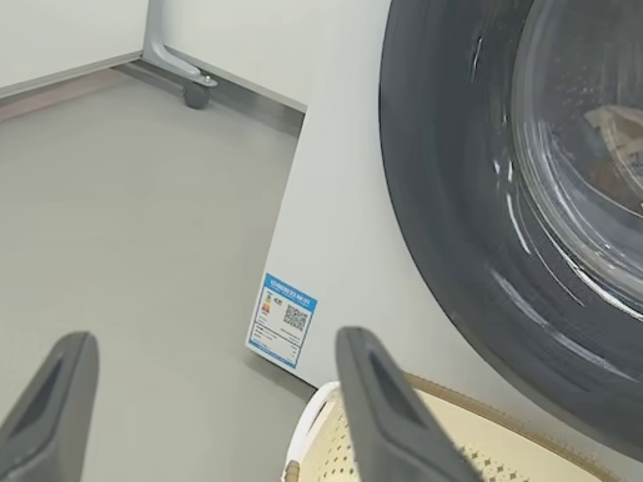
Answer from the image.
What's nearer the camera in this picture, the spot at x=440, y=351 or the spot at x=56, y=162?
A. the spot at x=440, y=351
B. the spot at x=56, y=162

A. the spot at x=440, y=351

Where along the depth axis is the spot at x=367, y=241, counting from the camera?
A. 0.531 metres
B. 0.288 metres
C. 0.979 metres
D. 1.808 metres

A. 0.531 metres

When you look at this picture and think about how far things are from the camera, which would you say is nearer, the spot at x=400, y=137 or the spot at x=175, y=191?
A. the spot at x=400, y=137
B. the spot at x=175, y=191

A. the spot at x=400, y=137

How far apart, point to point, are the spot at x=175, y=191 and the spot at x=96, y=246?
A. 0.176 metres
B. 0.310 metres

A. 0.176 metres

Estimate the camera's range to the spot at x=64, y=101.
A. 0.407 metres
B. 1.002 metres
C. 0.639 metres

B. 1.002 metres

Need depth of the spot at x=96, y=246 from the camera.
A. 0.741 metres
B. 1.158 metres

A. 0.741 metres

